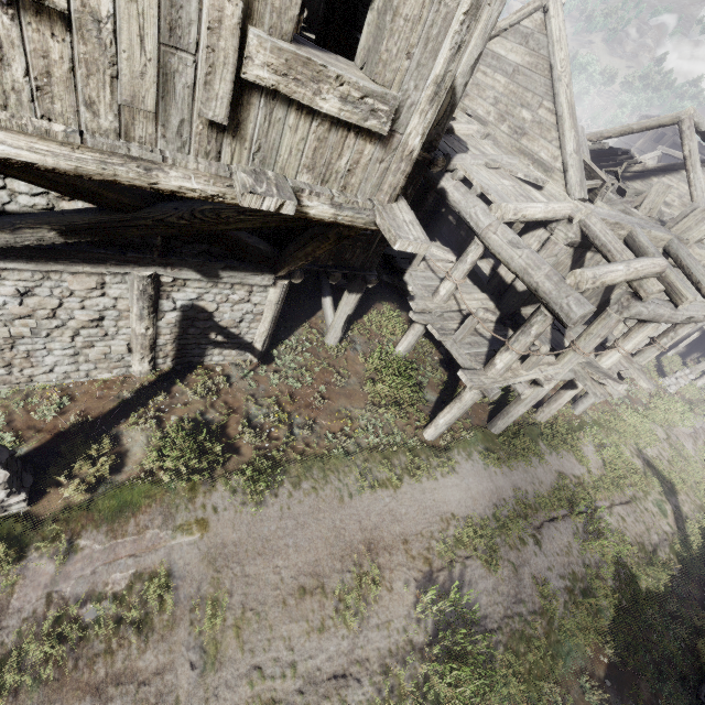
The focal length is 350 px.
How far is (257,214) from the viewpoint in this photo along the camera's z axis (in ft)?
13.4

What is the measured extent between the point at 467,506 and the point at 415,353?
485 centimetres

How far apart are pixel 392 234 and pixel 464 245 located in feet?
27.8

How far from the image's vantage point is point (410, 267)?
993 cm

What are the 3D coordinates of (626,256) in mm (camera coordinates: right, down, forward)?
(6037, -2126, 7773)

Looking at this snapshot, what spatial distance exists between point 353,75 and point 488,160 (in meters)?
7.73

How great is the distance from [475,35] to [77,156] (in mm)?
5690

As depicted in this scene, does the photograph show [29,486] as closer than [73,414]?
Yes

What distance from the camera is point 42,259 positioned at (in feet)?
16.6

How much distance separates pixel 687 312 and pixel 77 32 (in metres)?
12.6

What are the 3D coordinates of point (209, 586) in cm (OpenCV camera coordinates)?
(-230, 377, 567)

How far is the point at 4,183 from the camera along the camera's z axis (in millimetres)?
4328

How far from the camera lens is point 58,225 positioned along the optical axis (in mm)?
4090

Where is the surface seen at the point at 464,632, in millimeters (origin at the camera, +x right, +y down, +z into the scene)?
(2053, 5148, 6473)

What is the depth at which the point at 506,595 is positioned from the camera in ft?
24.0

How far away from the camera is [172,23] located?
231 centimetres

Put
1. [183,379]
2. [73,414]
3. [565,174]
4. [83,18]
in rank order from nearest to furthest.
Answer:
1. [83,18]
2. [73,414]
3. [183,379]
4. [565,174]

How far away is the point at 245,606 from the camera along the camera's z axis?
5684mm

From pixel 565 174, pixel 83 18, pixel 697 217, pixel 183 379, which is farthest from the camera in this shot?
pixel 697 217

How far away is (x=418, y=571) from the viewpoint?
6.98 metres

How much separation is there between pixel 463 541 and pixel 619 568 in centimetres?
463

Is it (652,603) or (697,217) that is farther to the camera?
(697,217)

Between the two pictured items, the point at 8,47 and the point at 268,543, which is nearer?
the point at 8,47
